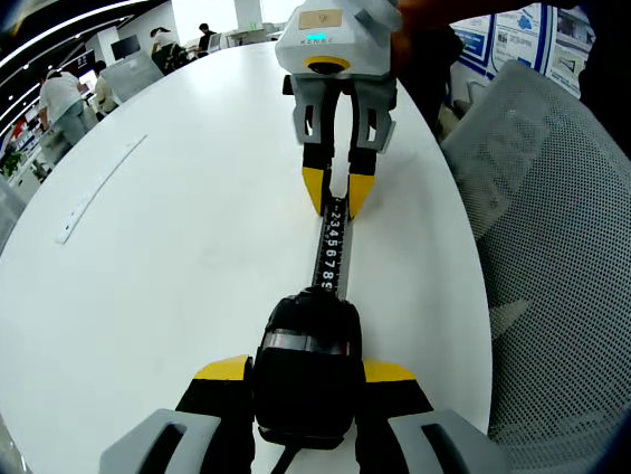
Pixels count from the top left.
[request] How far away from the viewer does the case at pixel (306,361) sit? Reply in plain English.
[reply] From where the picture was taken, the case at pixel (306,361) is about 7.9 cm away.
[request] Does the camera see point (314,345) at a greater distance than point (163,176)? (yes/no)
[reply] No.
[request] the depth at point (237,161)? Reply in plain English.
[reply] Looking through the camera, point (237,161) is about 29.8 cm away.
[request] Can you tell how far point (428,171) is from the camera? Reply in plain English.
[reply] In this image, the depth of point (428,171) is roughly 27.8 cm.
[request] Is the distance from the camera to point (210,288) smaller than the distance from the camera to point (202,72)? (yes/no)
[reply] Yes.
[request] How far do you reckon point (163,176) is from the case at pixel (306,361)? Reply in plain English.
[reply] Point (163,176) and the case at pixel (306,361) sit about 34.1 cm from each other.
